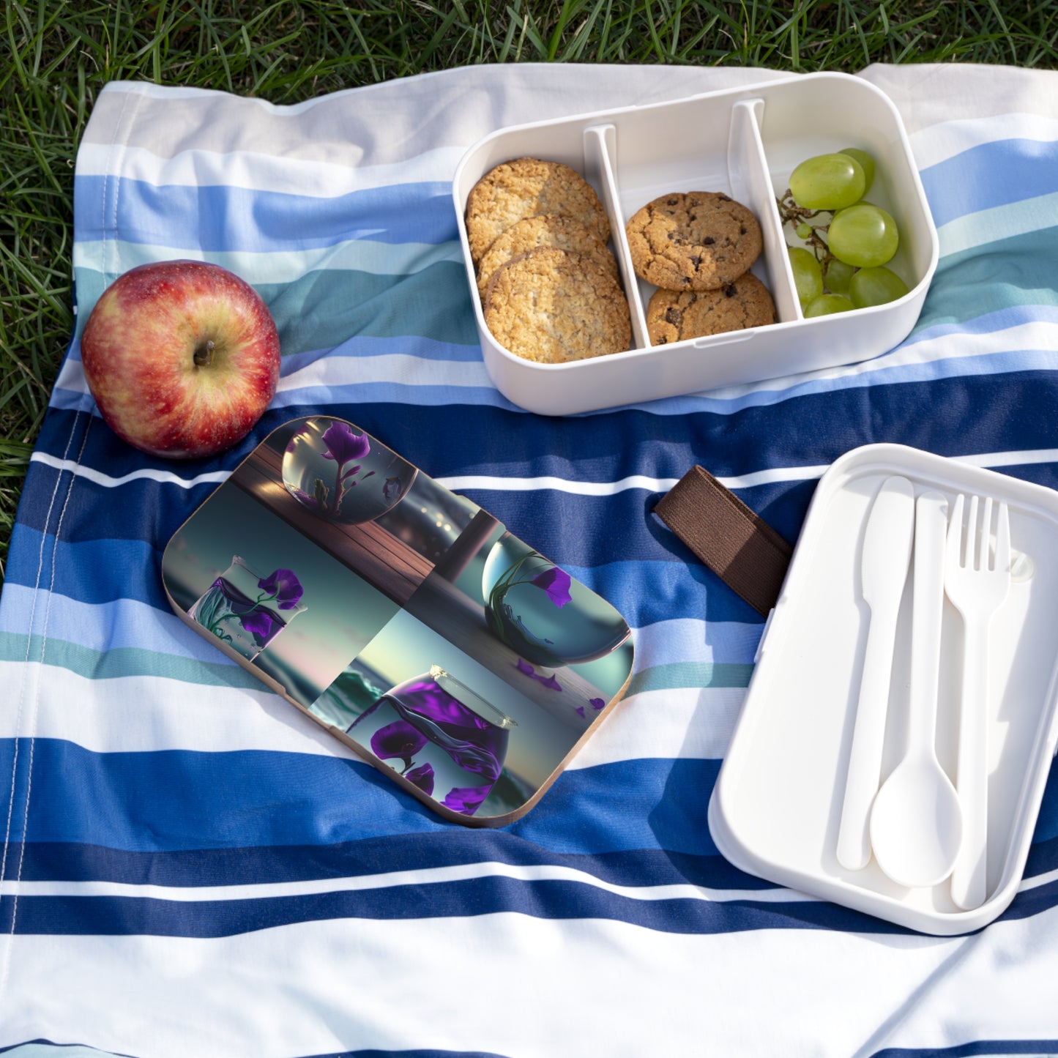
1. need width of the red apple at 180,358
0.076 m
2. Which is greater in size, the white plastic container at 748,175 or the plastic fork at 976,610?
the white plastic container
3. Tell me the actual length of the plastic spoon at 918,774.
0.143 m
